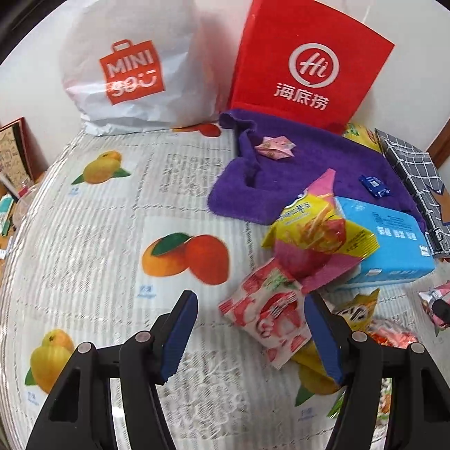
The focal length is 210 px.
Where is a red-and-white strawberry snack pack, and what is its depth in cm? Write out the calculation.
Location: (268, 315)
Opposite edges: (250, 335), (301, 285)
Size in the image = sqrt((301 - 250)^2 + (335 - 285)^2) = 71 px
Actual size: about 5.6 cm
Depth = focal length * actual size / size in the image = 210 * 5.6 / 71 = 16.6 cm
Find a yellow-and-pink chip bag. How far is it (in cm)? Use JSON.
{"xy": [317, 235], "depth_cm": 15.8}
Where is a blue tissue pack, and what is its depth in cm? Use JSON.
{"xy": [386, 242], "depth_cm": 18.4}
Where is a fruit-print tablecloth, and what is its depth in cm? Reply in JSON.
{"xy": [98, 225], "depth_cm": 18.1}
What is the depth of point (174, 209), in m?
0.214
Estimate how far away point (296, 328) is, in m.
0.156
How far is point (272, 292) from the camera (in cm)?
16.3
